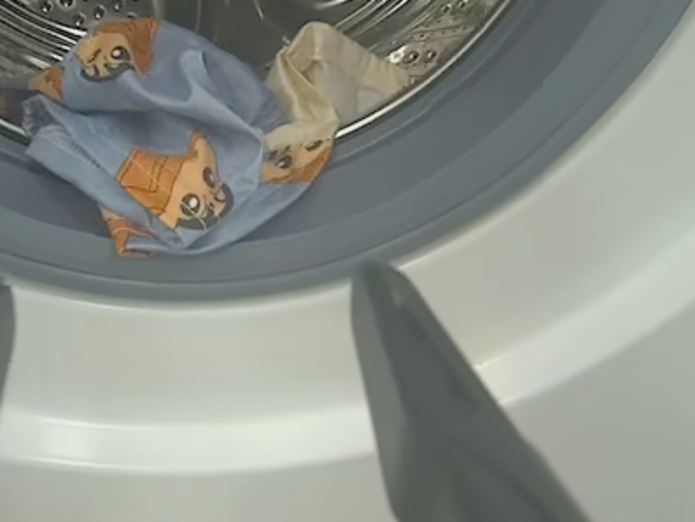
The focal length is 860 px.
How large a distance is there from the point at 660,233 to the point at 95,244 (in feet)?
0.70

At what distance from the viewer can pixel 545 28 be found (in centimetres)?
30.7

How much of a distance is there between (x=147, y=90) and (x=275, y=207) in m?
0.07

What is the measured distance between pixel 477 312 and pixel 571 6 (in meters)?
0.13

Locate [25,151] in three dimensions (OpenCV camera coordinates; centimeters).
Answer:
(-13.3, -4.5, 34.0)

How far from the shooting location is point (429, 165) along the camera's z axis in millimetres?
322

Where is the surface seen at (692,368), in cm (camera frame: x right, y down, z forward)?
(13.8, 4.3, 37.6)

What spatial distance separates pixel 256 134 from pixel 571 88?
0.361ft

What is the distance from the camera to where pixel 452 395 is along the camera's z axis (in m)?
0.09

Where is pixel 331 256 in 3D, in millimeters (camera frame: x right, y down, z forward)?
(-6, -1, 333)

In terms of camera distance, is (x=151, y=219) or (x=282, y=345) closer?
(x=151, y=219)

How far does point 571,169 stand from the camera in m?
0.33

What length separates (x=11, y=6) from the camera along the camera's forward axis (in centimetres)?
59.0

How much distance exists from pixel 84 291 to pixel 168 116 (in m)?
0.08

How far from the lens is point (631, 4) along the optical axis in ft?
0.95

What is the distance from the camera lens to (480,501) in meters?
0.08

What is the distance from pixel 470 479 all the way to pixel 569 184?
265mm

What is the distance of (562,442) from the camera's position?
392 mm

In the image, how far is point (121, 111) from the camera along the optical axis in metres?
0.32
